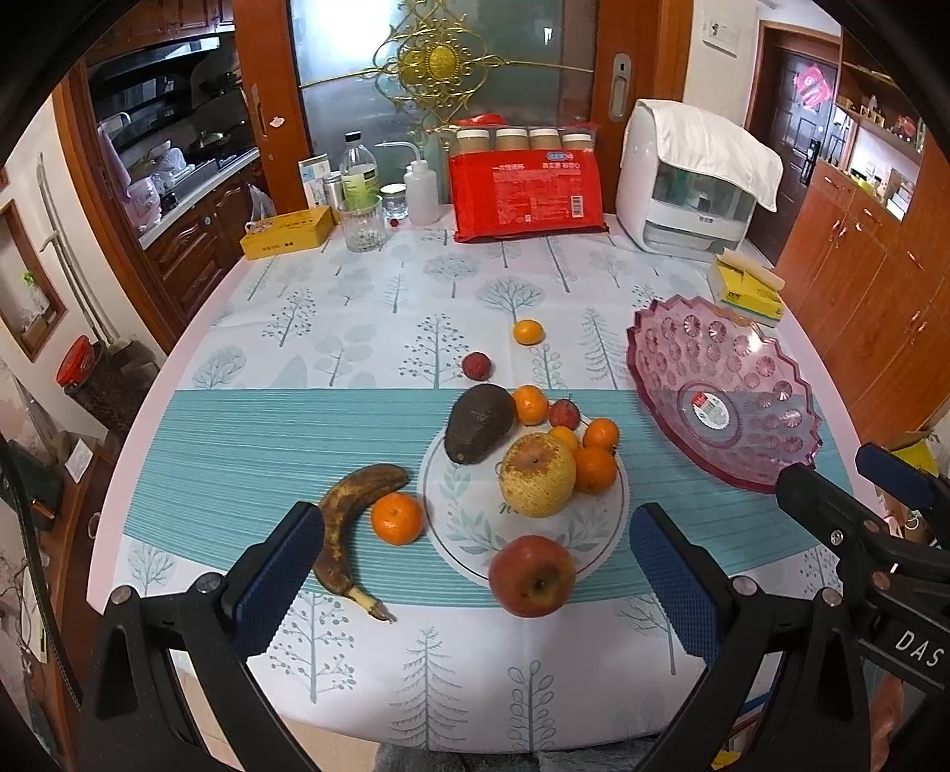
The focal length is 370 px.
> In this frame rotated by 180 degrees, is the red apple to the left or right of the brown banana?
Left
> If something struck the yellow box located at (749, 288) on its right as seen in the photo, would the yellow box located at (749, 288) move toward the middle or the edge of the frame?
The middle
